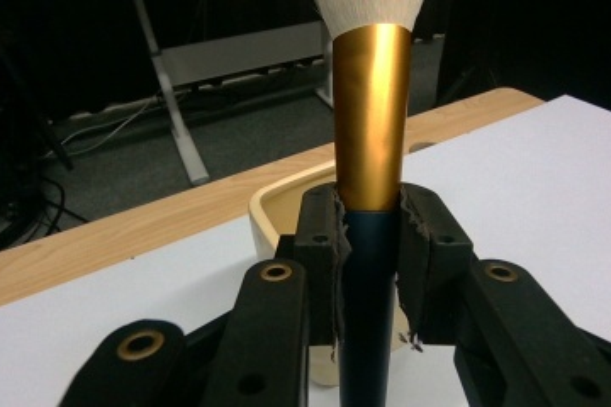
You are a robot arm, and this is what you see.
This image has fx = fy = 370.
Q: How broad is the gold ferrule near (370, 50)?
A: 1.7 cm
